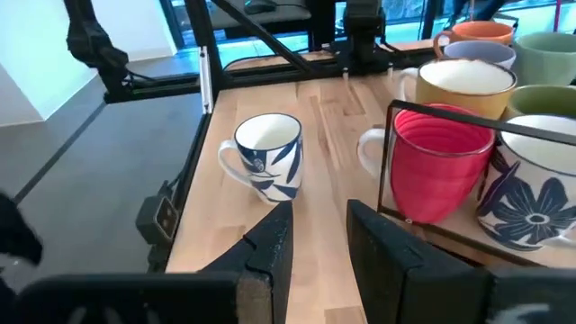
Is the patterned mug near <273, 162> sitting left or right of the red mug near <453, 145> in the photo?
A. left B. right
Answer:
A.
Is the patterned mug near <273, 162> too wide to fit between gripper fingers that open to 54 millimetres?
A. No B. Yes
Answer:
B.
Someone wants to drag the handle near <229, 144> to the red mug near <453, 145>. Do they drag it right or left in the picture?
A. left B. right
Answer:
B.
